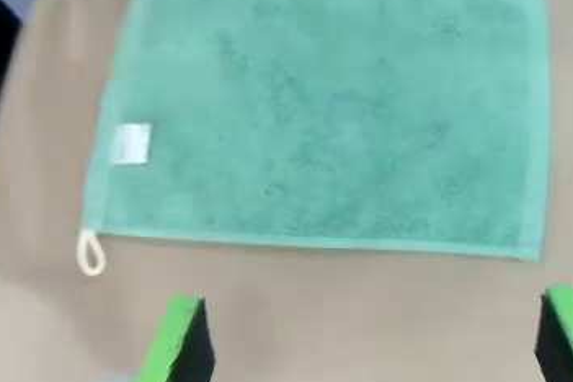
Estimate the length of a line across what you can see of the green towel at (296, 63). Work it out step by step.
Physical size ≈ 35.2 cm
Endpoints: (114, 57), (548, 73)
Apparent size = sqrt((548 - 114)^2 + (73 - 57)^2) = 434 px
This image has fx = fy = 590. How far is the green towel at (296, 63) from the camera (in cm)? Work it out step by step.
Distance = focal length * physical size / apparent size = 590 * 35.2 / 434 = 47.9 cm
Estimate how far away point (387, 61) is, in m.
0.45
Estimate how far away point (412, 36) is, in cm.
46.1
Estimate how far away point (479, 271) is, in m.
0.40
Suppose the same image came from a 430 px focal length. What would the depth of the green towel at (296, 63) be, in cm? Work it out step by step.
Distance = focal length * physical size / apparent size = 430 * 35.2 / 434 = 34.9 cm
